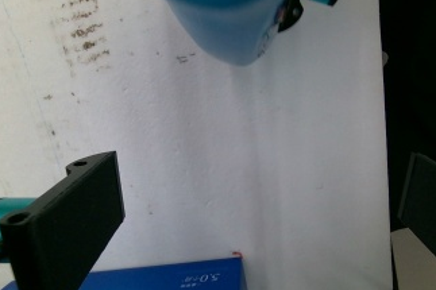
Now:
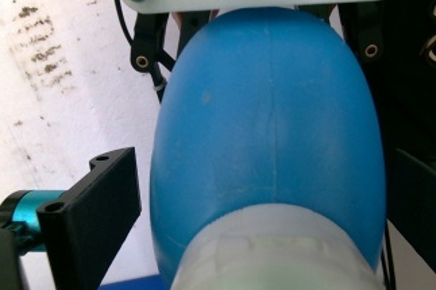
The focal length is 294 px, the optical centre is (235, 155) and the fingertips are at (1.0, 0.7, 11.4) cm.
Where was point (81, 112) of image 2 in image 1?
[113, 92]
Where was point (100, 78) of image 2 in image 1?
[137, 61]
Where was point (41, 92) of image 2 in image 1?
[75, 68]
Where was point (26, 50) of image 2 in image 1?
[67, 25]
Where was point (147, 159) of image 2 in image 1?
[173, 147]
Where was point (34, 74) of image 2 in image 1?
[71, 50]
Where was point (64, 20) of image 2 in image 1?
[109, 0]
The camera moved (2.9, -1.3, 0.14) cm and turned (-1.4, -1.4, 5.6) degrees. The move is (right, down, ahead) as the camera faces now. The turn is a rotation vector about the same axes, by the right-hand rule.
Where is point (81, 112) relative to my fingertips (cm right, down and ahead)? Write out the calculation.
Same point in image 1: (113, 92)
Lens distortion: small
With the camera's turn undone = (113, 92) rotated by (1.4, 1.4, -5.6) degrees = (115, 97)
Shift in x = 115 - 81 = 34 px
Pixels from centre = 115 - 235 = -120 px
Depth = (focal length · move right - pixels from centre · move ahead) / shift = (294 · 2.9 - (-120) · 0.14) / 34 = (852.6 - (-16.8)) / 34 = 869.4 / 34 = 25.6 cm
Right of the camera = (x - centre x) · depth / focal length = (81 - 235) · 25.6 / 294 = -13.4 cm
Down from the camera = (y - centre y) · depth / focal length = (112 - 155) · 25.6 / 294 = -3.7 cm
From the fingertips = (right, down, depth) - fingertips = (-13.4, -3.7, 25.6) - (1.0, 0.7, 11.4) = (-14.4, -4.4, 14.2) cm
Between the fingers? no
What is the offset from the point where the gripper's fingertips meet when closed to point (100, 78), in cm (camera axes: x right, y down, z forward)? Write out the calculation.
Same point in image 1: (137, 61)
Lens distortion: small
With the camera's turn undone = (137, 61) rotated by (1.4, 1.4, -5.6) degrees = (135, 64)
Shift in x = 135 - 100 = 35 px
Pixels from centre = 135 - 235 = -100 px
Depth = (focal length · move right - pixels from centre · move ahead) / shift = (294 · 2.9 - (-100) · 0.14) / 35 = (852.6 - (-14)) / 35 = 866.6 / 35 = 24.8 cm
Right of the camera = (x - centre x) · depth / focal length = (100 - 235) · 24.8 / 294 = -11.4 cm
Down from the camera = (y - centre y) · depth / focal length = (78 - 155) · 24.8 / 294 = -6.5 cm
From the fingertips = (right, down, depth) - fingertips = (-11.4, -6.5, 24.8) - (1.0, 0.7, 11.4) = (-12.4, -7.2, 13.4) cm
Between the fingers? no
